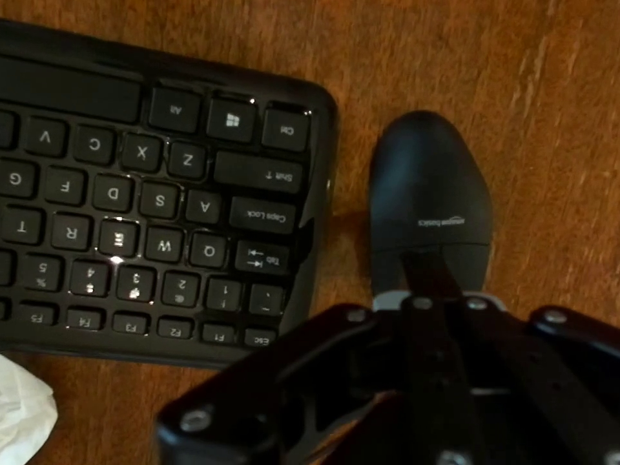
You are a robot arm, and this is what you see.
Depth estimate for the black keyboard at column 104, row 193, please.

about 0.204 meters

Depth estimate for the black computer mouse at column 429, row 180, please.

about 0.214 meters

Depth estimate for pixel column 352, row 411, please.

about 0.119 meters

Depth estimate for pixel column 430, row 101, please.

about 0.232 meters

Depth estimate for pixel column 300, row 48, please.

about 0.221 meters

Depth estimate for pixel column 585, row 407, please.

about 0.079 meters

